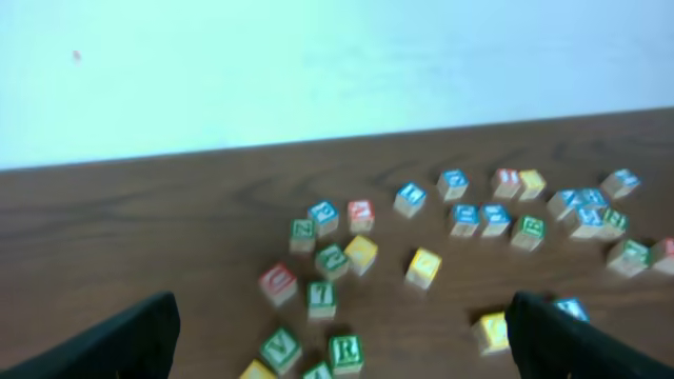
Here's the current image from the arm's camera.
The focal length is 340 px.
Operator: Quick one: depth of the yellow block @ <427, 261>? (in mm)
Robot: 406 mm.
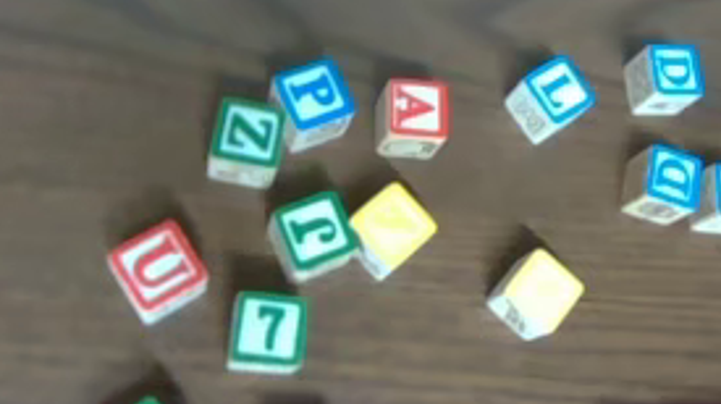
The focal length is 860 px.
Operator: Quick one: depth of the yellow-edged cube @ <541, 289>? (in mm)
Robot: 405 mm.
